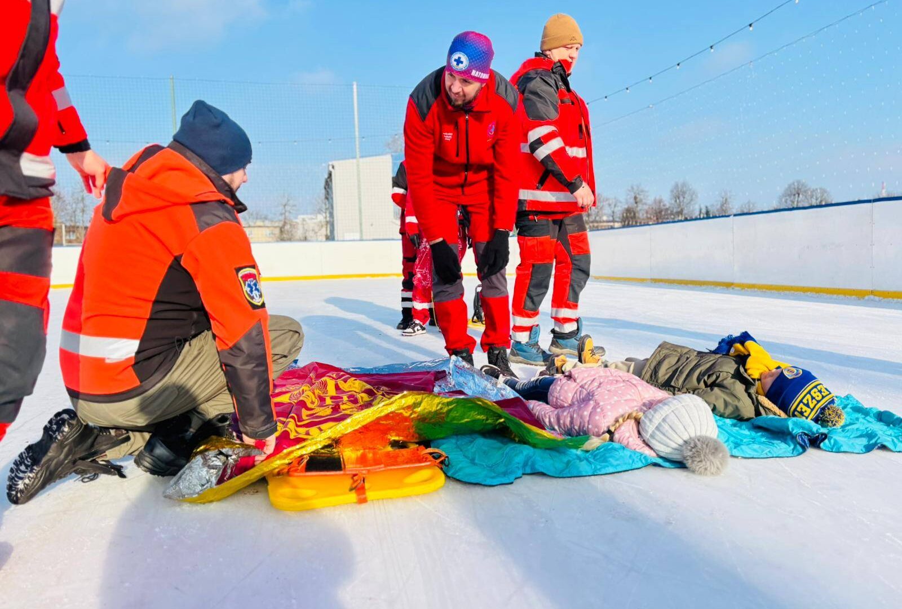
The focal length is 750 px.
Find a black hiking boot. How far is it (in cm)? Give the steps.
Pixel: (63, 455)
Edges: (7, 482), (123, 429)
Size in the image = √((123 − 7)² + (482 − 429)²) = 128 px
True size ≈ 32.5 cm
Depth = focal length × true size / size in the image = 750 × 32.5 / 128 = 190.4 cm
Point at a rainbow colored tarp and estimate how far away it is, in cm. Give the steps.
Pixel: (357, 422)
Edges: (173, 479), (584, 440)
Size in the image = √((584 − 173)² + (479 − 440)²) = 413 px
True size ≈ 116.1 cm
Depth = focal length × true size / size in the image = 750 × 116.1 / 413 = 210.8 cm
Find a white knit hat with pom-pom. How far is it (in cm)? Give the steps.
Pixel: (685, 434)
Edges: (652, 408), (725, 467)
Size in the image = √((725 − 652)² + (467 − 408)²) = 94 px
True size ≈ 26.2 cm
Depth = focal length × true size / size in the image = 750 × 26.2 / 94 = 209.0 cm
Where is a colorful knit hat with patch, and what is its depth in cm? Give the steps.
Pixel: (805, 397)
Edges: (774, 379), (844, 420)
Size in the image = √((844 − 774)² + (420 − 379)²) = 81 px
True size ≈ 25.6 cm
Depth = focal length × true size / size in the image = 750 × 25.6 / 81 = 237.0 cm
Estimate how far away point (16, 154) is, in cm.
149.0
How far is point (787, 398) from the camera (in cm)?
237.6
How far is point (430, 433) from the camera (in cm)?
215.3
